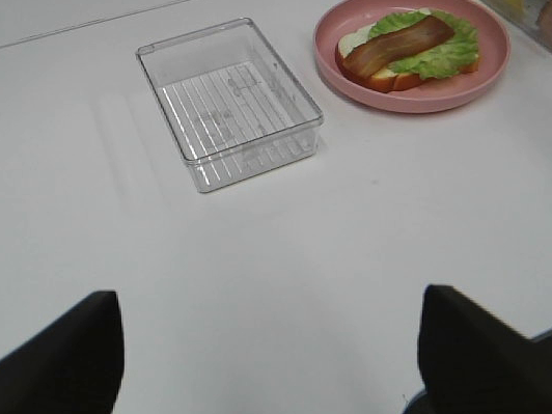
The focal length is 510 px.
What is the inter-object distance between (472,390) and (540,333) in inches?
12.71

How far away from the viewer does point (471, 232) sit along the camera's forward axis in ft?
1.41

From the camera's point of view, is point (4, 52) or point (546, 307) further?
point (4, 52)

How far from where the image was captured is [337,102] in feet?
1.78

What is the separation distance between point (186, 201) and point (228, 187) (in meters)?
0.04

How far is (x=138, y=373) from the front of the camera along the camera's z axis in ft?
1.21

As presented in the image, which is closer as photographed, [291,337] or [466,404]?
[466,404]

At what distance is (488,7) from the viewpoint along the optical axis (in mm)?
643

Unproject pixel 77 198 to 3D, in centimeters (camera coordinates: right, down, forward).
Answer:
(-18.4, -0.8, 47.2)

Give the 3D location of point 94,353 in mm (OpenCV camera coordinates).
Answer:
(-36, 29, 102)

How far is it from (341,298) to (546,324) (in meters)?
0.15

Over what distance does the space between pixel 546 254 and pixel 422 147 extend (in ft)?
0.47

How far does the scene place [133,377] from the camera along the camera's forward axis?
366 mm

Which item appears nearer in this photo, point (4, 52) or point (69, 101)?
point (69, 101)

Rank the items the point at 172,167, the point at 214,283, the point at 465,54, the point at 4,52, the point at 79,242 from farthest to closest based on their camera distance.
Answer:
the point at 4,52 → the point at 465,54 → the point at 172,167 → the point at 79,242 → the point at 214,283

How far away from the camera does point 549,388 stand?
0.255 feet

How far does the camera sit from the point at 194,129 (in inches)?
20.70

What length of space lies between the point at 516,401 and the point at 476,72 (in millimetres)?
529

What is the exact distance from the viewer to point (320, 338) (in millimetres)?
378

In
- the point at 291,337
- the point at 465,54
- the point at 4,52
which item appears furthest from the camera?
the point at 4,52

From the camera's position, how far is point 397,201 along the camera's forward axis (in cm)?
45.6

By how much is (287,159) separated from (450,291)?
0.37m

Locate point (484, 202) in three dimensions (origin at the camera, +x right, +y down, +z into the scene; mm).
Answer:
(181, -4, 451)
